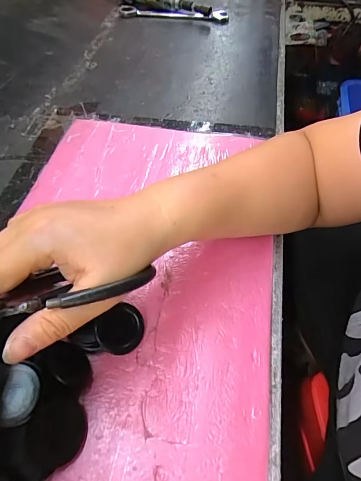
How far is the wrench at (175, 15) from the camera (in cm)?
72.3
